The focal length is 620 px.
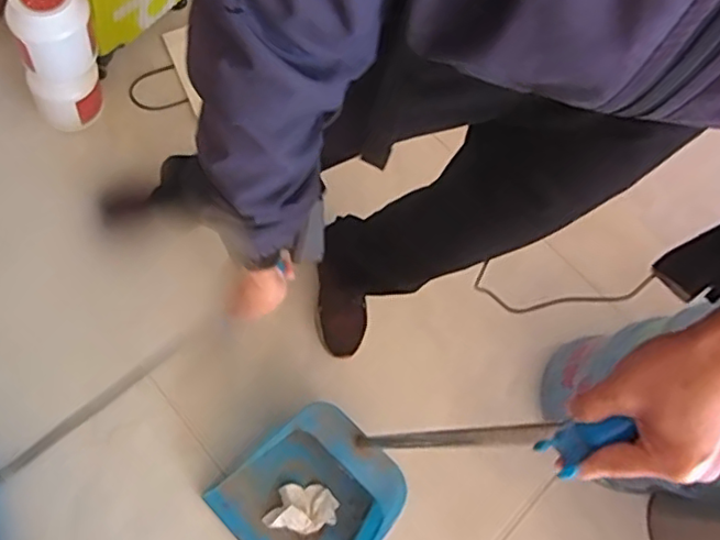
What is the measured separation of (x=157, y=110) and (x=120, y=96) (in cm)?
8.7

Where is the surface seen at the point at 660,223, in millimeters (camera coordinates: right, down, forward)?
(561, -106, 1361)

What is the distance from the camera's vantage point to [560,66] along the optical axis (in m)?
0.295

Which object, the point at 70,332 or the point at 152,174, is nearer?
the point at 70,332

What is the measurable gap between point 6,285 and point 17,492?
14.34 inches

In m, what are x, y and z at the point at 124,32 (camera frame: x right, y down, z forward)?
(-0.465, -0.471, 1.104)

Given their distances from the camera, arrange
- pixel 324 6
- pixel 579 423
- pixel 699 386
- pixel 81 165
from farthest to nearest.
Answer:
pixel 81 165
pixel 579 423
pixel 699 386
pixel 324 6

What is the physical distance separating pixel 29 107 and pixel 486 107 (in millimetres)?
962

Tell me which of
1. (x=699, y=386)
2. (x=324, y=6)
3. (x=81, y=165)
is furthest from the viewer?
(x=81, y=165)

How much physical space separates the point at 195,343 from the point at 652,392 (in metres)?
0.804

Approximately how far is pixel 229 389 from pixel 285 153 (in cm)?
77.4

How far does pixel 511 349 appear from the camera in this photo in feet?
4.325

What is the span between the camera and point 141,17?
1117 mm

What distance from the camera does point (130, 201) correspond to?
3.876ft

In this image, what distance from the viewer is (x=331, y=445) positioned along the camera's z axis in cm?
102.5

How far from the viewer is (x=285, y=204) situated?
1.455 ft

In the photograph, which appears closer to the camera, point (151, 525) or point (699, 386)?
point (699, 386)

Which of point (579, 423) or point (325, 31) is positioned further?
point (579, 423)

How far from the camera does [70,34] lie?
90.5cm

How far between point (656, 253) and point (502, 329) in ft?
1.070

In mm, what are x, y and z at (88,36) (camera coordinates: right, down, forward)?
(-460, -396, 935)

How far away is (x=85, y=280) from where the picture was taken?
110.2 centimetres

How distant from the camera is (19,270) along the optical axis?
1.086 metres
